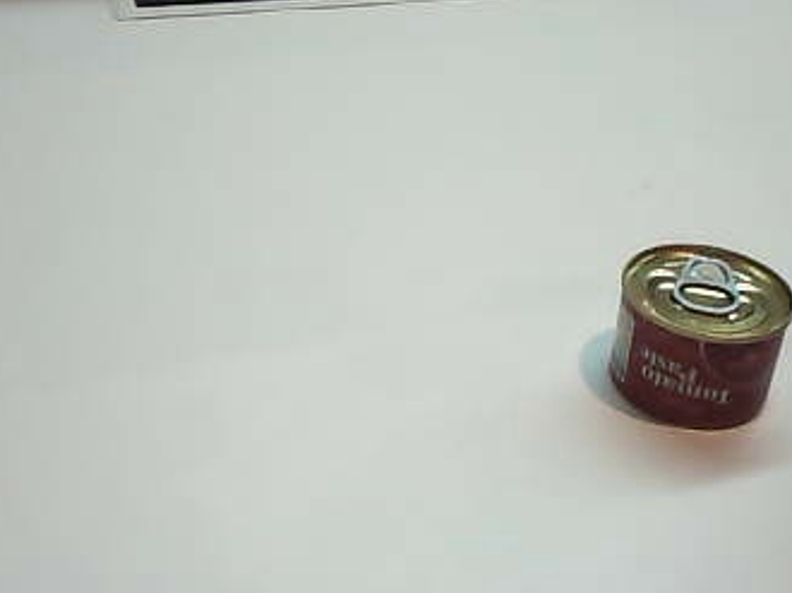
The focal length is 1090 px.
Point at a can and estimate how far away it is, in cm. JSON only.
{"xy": [706, 313], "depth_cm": 33.8}
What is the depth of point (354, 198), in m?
0.465
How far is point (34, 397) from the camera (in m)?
0.346
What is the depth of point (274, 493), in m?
0.315
